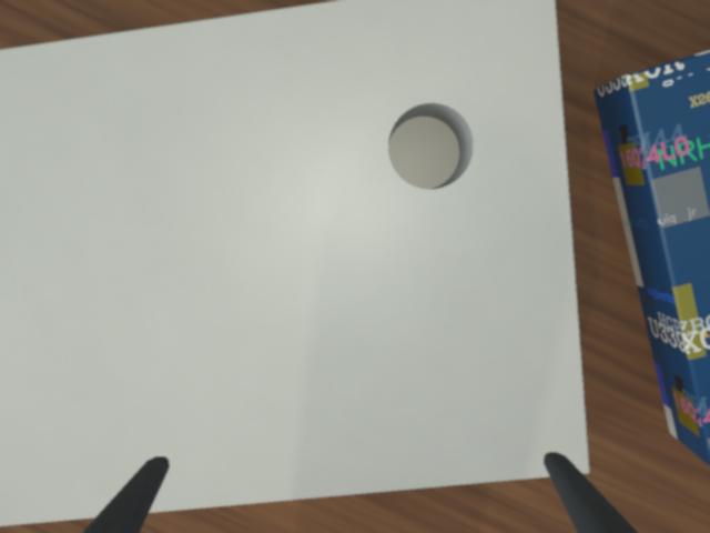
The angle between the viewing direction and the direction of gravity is 8 degrees.
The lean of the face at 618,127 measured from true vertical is 0 degrees.
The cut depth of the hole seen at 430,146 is 0.030 metres.
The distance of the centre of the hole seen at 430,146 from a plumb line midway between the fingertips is 0.071 metres.
